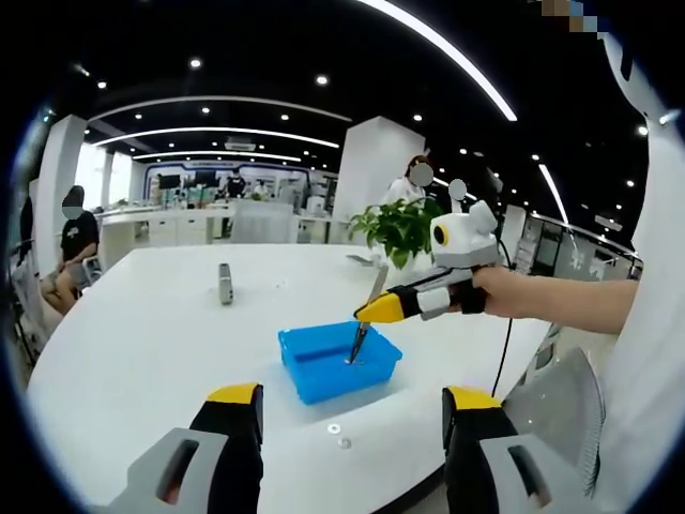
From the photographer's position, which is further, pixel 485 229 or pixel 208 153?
pixel 208 153

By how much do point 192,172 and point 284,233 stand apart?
14.843 feet

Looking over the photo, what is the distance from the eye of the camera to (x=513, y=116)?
1.472 m

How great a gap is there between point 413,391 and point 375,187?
3026 mm

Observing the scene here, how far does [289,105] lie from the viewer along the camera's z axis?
2.891 m

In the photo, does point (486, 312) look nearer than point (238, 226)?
Yes

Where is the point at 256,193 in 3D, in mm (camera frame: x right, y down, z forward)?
(-2252, -1926, 4562)

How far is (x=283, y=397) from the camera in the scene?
0.274 metres

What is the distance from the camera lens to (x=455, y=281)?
22.8 cm

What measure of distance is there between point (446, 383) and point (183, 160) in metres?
6.218

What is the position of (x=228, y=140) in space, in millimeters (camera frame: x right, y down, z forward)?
(-2957, -3200, 3962)

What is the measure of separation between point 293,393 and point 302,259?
2.298 ft

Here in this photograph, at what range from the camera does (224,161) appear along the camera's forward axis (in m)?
4.133

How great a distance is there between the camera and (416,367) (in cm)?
38.5

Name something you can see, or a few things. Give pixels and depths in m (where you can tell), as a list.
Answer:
- table [162,343]
- blue container [313,383]: 0.256 m
- small pale washers [334,429]: 0.238 m
- thin metal tweezers [364,322]: 0.244 m

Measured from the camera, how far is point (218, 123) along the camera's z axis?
3.171m

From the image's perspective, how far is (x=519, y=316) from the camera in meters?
0.223

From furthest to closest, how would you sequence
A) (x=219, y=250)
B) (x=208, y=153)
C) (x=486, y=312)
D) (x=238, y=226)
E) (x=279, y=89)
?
(x=208, y=153) > (x=279, y=89) > (x=238, y=226) > (x=219, y=250) > (x=486, y=312)
